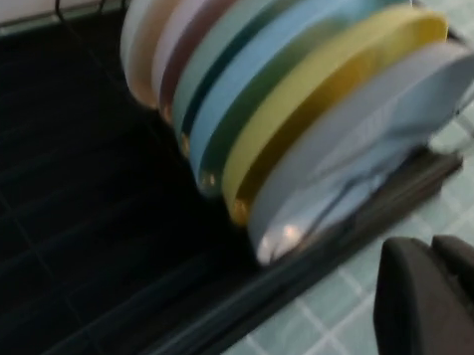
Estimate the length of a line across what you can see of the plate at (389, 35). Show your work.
True size: about 15.6 cm
Opposite edges: (222, 189), (417, 8)
Apparent size = sqrt((417 - 222)^2 + (189 - 8)^2) = 266 px
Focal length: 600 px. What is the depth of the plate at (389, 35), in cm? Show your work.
Depth = focal length * true size / apparent size = 600 * 15.6 / 266 = 35.2 cm
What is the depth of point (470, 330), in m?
0.08
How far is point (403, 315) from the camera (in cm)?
9.6
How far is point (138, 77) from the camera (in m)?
0.41
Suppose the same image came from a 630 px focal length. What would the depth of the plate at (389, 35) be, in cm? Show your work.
Depth = focal length * true size / apparent size = 630 * 15.6 / 266 = 36.9 cm
